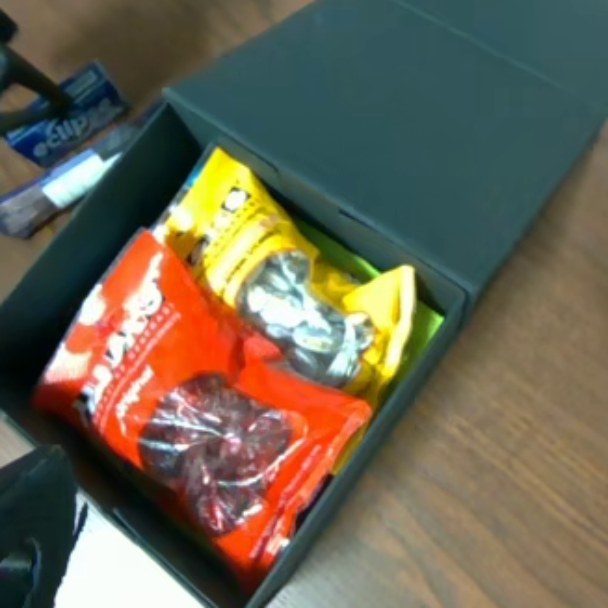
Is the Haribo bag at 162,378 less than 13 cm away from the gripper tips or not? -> Nope
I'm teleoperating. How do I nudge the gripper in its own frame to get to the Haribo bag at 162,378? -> 9.2 cm left, 9.8 cm down, 17.2 cm forward
